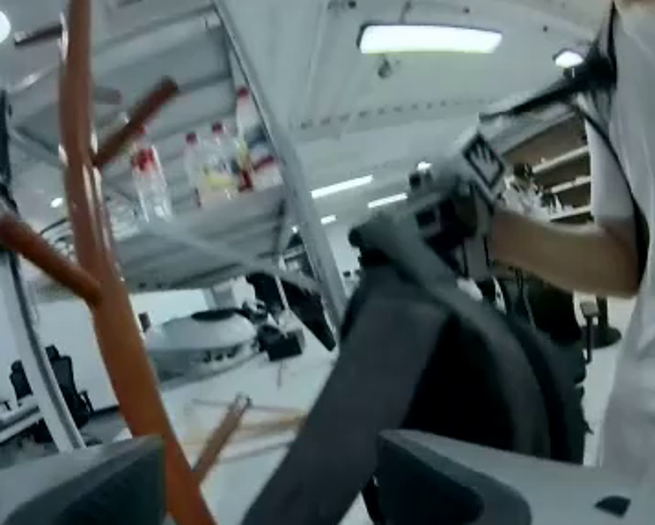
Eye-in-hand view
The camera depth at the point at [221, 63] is 626 millimetres.
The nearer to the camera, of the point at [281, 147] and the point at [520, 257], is the point at [520, 257].
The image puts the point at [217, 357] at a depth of 922 millimetres.
